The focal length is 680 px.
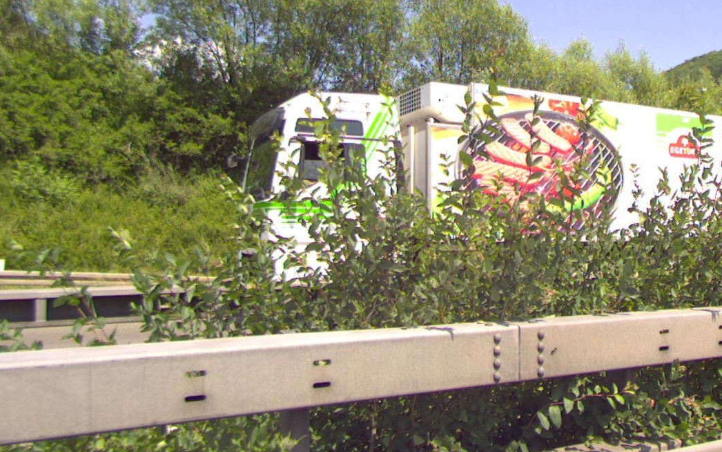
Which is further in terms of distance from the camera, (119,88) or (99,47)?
(99,47)

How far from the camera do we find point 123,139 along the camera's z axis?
23947 millimetres

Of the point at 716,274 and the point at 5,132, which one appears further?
the point at 5,132

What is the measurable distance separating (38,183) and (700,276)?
2222cm

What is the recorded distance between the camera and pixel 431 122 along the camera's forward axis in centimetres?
1158

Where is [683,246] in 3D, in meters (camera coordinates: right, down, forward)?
(1.39, 0.09, 2.77)

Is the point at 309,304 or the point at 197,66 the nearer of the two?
the point at 309,304

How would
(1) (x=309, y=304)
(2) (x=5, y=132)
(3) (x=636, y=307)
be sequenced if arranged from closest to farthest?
(3) (x=636, y=307) < (1) (x=309, y=304) < (2) (x=5, y=132)

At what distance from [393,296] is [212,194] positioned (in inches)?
849

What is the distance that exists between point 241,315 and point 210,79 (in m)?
25.1

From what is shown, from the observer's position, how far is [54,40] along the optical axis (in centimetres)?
2518

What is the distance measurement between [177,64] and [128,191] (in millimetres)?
6212

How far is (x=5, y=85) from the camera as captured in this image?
23.6m

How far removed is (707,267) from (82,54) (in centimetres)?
2581

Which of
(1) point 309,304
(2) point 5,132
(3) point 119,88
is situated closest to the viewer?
(1) point 309,304

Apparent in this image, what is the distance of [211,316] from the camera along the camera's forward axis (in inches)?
152

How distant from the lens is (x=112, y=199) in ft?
75.2

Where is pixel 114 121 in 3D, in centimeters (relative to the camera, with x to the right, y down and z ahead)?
(-829, -343, 2486)

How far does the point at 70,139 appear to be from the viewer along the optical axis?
22793mm

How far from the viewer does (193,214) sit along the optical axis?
2301 cm

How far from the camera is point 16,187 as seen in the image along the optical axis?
2193 cm

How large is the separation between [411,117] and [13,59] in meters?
17.7

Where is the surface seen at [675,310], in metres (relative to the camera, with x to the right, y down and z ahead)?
(1.26, 0.33, 2.56)
